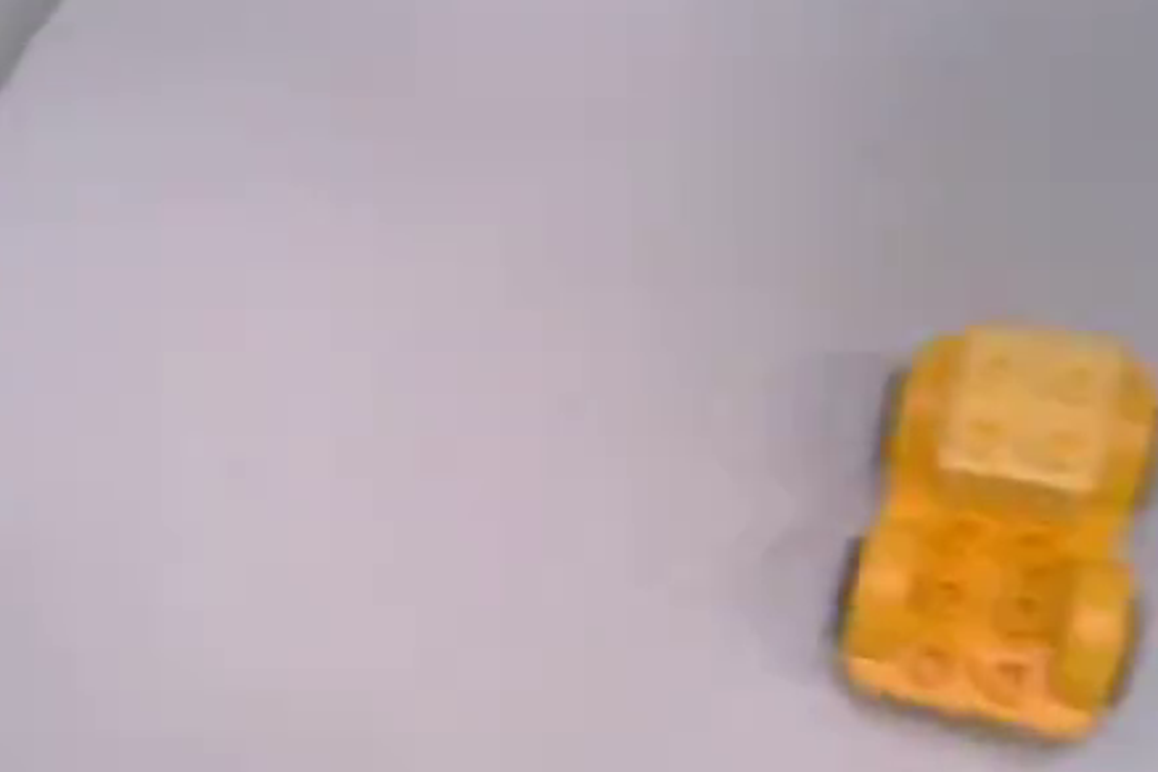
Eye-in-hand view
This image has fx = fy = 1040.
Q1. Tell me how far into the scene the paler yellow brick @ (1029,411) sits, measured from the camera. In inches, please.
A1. 9.0 in

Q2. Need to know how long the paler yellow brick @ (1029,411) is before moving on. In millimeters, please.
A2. 93 mm

